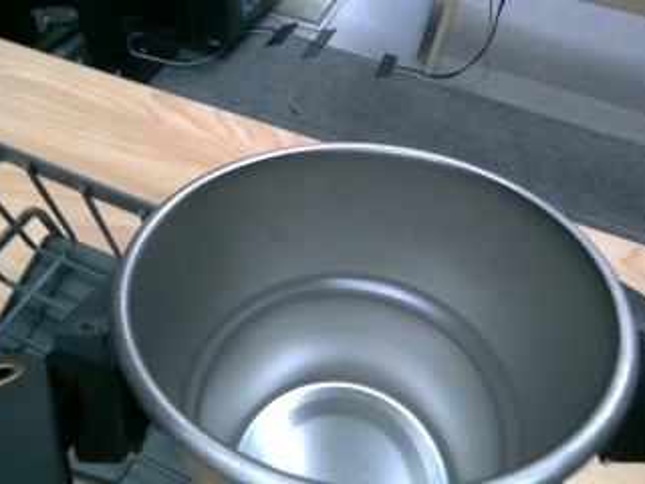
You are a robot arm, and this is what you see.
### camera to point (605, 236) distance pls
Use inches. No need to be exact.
12

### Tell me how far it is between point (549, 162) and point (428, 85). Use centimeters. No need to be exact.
46

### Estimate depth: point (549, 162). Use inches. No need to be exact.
52

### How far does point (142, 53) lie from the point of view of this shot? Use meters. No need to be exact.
1.40

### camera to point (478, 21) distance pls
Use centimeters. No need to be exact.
172

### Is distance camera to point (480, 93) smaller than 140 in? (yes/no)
Yes

